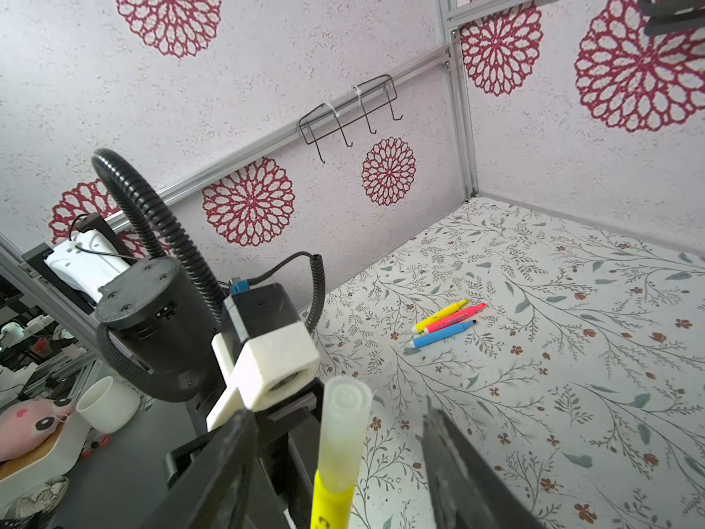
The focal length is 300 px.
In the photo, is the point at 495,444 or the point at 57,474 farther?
the point at 57,474

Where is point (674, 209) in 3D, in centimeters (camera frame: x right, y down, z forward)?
(55.8, -9.1, 53.7)

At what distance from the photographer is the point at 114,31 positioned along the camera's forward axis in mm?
474

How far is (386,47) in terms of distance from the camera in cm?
67.9

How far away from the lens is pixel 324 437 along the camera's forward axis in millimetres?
98

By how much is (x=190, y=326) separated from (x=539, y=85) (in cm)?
75.7

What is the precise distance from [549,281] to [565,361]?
16.6cm

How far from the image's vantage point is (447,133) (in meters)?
0.837

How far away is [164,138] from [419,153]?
2.026 ft

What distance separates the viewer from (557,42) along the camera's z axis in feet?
1.822

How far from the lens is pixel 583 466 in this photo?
14.09 inches

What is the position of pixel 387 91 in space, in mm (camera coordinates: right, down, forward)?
(81, -383, 690)

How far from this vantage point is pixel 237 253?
0.708m

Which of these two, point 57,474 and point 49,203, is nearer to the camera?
point 49,203

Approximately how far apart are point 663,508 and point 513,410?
5.75 inches

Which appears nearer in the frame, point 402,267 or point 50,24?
point 50,24

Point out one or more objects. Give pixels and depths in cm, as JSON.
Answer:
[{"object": "white cup", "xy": [107, 406], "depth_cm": 62.7}, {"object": "plush toy", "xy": [7, 435], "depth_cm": 53.9}]

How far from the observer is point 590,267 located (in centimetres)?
55.7
